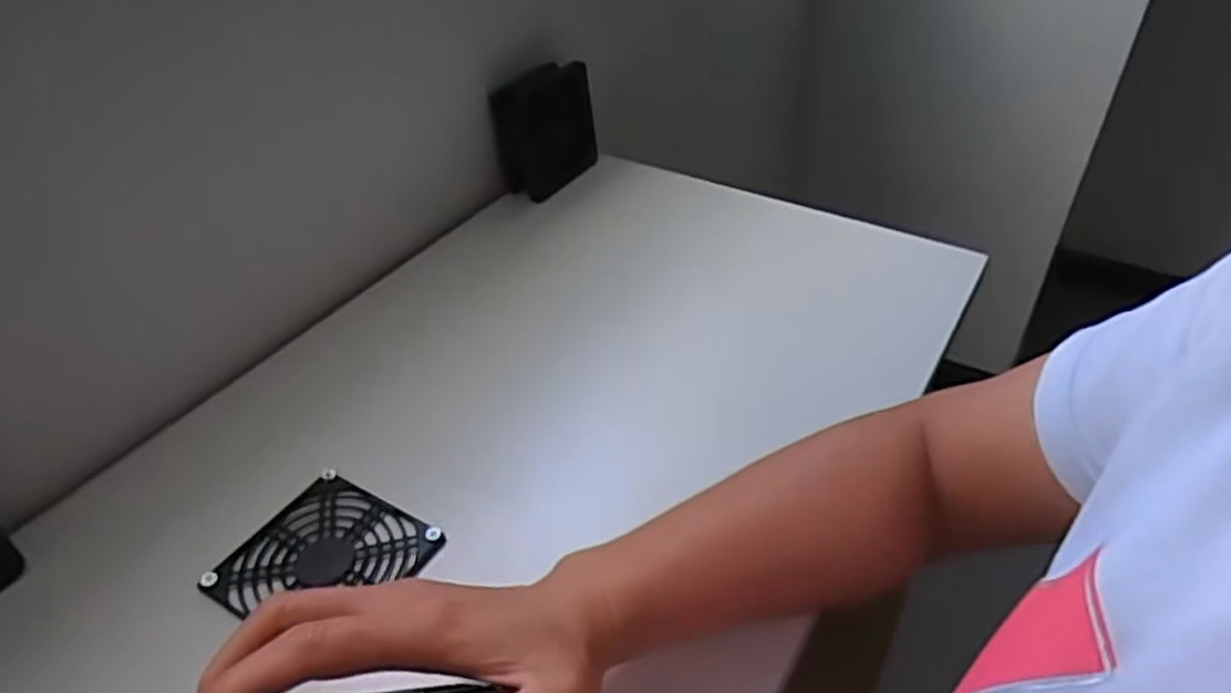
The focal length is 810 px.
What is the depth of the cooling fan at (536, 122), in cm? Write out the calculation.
Edge pixels: (532, 68), (553, 194)
True size ≈ 11.3 cm
Apparent size = sqrt((553 - 532)^2 + (194 - 68)^2) = 128 px
Distance from the camera = focal length * true size / apparent size = 810 * 11.3 / 128 = 71.5 cm
